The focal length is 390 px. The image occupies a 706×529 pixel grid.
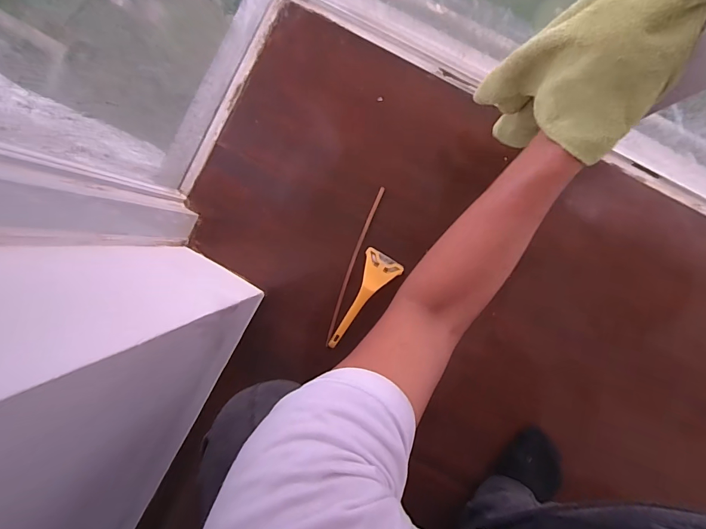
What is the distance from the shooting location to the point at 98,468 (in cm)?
35.0

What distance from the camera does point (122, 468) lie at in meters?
0.41

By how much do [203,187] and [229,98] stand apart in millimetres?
141

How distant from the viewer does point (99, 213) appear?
402 mm

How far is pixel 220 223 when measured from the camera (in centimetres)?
62.4

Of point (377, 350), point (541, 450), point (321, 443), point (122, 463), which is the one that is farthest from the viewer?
point (541, 450)

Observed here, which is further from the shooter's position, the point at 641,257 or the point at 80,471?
the point at 641,257

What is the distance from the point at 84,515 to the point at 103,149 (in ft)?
1.23

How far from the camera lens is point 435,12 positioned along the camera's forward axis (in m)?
1.15

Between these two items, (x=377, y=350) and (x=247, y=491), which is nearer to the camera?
(x=247, y=491)

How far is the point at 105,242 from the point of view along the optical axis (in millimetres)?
434

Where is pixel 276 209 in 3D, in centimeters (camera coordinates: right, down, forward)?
(-12.6, -9.0, 64.0)

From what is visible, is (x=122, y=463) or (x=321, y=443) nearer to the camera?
(x=321, y=443)

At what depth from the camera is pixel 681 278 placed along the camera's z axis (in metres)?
0.58

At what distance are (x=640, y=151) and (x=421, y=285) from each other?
462mm

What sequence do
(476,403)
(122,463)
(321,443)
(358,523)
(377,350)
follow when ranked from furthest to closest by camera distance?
(476,403) → (122,463) → (377,350) → (321,443) → (358,523)

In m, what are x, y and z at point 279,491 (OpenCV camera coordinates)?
(-0.039, 0.120, 0.206)

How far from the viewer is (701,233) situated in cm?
57.4

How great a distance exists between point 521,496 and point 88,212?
647 millimetres

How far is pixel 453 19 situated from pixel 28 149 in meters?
1.15

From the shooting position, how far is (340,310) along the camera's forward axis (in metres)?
0.60

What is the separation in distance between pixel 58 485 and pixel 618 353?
72.9 cm

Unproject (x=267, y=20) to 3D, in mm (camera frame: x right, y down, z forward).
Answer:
(-128, -365, 579)
